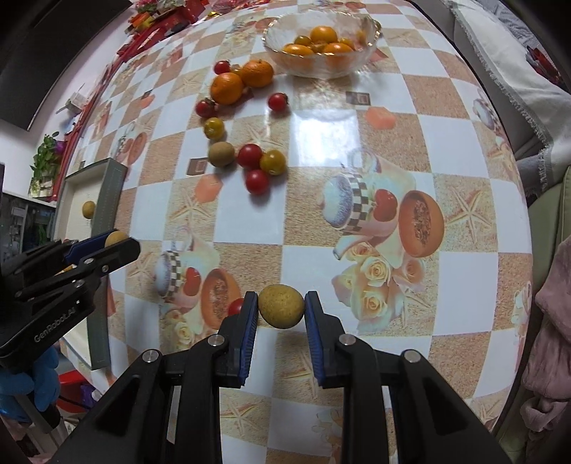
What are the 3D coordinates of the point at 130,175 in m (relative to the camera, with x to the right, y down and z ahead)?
(-0.202, -0.093, 0.237)

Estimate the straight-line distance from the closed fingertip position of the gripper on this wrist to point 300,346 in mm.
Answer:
55

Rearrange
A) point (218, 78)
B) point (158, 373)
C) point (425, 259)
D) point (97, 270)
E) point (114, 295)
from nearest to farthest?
point (158, 373) → point (97, 270) → point (425, 259) → point (218, 78) → point (114, 295)

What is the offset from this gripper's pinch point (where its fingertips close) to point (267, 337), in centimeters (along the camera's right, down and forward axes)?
(-1.1, 3.8, 3.7)

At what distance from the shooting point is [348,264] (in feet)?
0.519

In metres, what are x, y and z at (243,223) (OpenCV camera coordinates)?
(-0.031, -0.017, 0.184)

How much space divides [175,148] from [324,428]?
0.328 meters

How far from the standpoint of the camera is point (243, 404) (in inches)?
6.35

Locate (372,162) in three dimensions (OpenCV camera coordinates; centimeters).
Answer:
(7.6, -6.7, 16.3)

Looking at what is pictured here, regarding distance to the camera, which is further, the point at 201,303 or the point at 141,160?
the point at 141,160

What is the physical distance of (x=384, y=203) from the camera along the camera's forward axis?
156mm

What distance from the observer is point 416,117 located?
155 millimetres

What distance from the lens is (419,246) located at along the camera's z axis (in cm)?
14.5

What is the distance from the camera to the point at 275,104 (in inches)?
7.07

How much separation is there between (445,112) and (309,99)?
14.3 centimetres

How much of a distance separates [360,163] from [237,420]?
26.2 centimetres

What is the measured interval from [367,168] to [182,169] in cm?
18.4

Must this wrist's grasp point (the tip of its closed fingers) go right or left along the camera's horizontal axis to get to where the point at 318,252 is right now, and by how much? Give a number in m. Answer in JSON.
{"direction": "right", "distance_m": 0.028}

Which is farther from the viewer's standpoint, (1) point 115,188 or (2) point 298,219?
(1) point 115,188

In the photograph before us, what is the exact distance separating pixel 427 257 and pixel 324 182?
103 mm

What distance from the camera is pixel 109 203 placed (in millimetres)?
221

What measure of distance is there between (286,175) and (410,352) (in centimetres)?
15.8

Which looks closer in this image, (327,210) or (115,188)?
(327,210)

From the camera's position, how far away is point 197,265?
0.190 m

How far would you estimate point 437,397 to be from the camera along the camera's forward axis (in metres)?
0.044

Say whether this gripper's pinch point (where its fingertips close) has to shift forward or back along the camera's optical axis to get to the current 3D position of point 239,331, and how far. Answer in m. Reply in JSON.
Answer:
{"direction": "back", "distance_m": 0.043}

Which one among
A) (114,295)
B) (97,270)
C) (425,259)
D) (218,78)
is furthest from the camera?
(114,295)
